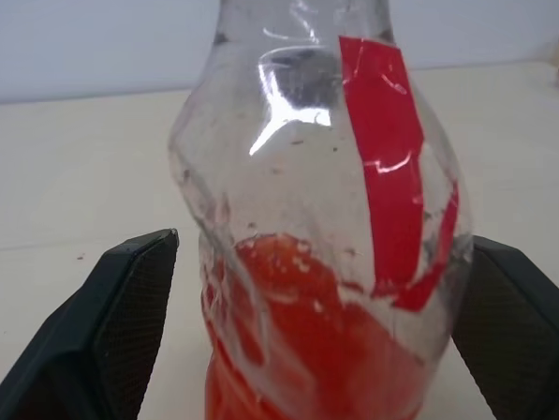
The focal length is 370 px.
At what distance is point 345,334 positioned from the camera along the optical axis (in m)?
0.07

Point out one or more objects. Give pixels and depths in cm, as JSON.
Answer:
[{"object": "drink", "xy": [311, 358], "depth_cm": 7.0}]

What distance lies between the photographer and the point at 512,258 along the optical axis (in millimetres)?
76

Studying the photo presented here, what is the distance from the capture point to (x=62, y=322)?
0.06 meters

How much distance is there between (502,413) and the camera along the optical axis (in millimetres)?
72

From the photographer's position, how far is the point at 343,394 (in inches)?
2.78

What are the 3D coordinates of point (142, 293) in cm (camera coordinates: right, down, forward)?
(-2.8, 1.7, 7.6)

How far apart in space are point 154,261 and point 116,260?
12 mm

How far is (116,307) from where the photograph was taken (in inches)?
2.50

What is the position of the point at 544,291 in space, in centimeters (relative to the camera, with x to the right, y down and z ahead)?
(4.8, 1.5, 6.7)

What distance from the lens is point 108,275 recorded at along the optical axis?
69 mm

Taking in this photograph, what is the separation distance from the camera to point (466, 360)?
0.278 ft
